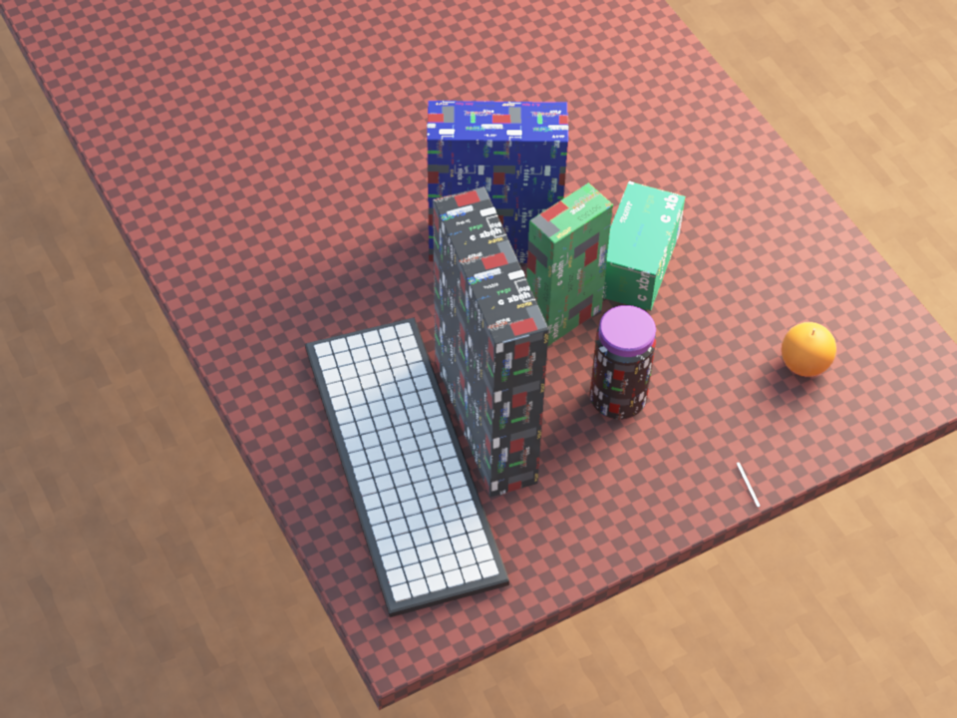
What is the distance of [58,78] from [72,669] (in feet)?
2.94

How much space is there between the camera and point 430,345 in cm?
207.3

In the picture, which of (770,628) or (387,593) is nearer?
(387,593)

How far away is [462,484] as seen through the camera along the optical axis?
1.95 meters

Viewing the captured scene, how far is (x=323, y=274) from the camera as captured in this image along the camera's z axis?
2131mm

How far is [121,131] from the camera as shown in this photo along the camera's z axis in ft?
7.41

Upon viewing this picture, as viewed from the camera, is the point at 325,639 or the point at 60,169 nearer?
the point at 325,639

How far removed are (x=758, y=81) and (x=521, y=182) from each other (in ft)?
4.84

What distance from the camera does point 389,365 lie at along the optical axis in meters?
2.04

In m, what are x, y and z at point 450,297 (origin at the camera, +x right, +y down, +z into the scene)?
(-0.030, -0.064, 1.879)

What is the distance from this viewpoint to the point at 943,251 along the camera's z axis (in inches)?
124.17

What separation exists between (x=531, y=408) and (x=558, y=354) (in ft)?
0.78

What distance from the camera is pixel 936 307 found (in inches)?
121.37

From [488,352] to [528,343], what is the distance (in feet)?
0.14

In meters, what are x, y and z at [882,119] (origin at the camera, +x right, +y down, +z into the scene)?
(0.745, -0.442, 3.335)

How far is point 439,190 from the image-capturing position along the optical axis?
6.689 feet

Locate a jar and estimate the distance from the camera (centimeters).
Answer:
[622, 362], 192.2 centimeters

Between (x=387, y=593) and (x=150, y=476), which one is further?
(x=150, y=476)
